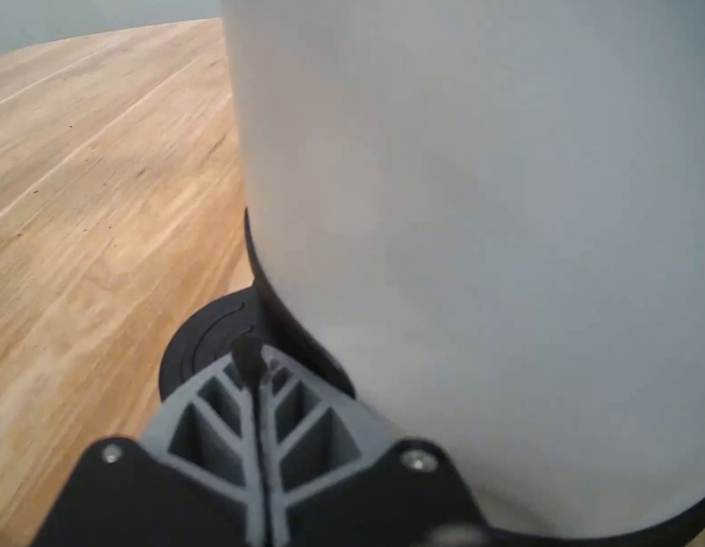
Prompt: From where this photo was taken, how far away is pixel (197,506)? Measure in inches.
Response: 2.4

Prompt: Tell me if pixel (152,332) is nearer to the camera than 10 inches. Answer yes or no.
Response: yes

Prompt: Depth of pixel (322,51) from the viewer? Measure in inches.
Response: 2.5

Prompt: If you stretched a string from pixel (152,332) straight to pixel (322,51), how long would it be? Measure in inches.
Response: 5.0

Prompt: Not the pixel distance, the real one: how far is pixel (4,405) from pixel (479,479)? Measure in inches.
Response: 5.7

Prompt: If I'm looking through this camera, how far away is pixel (342,112)? Measure in inches.
Response: 2.6

